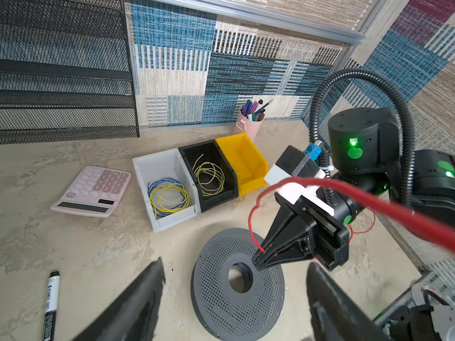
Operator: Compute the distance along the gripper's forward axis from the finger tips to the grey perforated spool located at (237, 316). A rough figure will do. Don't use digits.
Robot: Six inches
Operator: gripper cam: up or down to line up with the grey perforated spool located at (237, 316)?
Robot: Down
